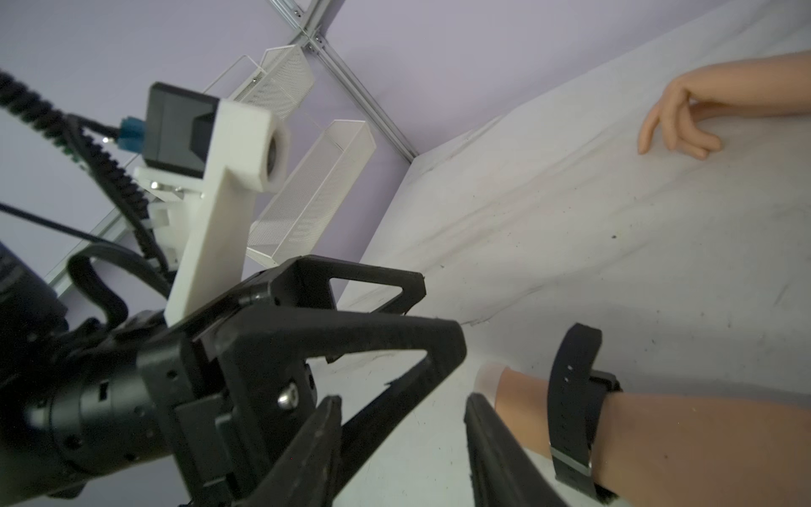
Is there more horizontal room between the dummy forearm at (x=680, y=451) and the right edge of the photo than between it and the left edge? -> no
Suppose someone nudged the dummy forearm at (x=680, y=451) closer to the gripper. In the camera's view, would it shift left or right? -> left
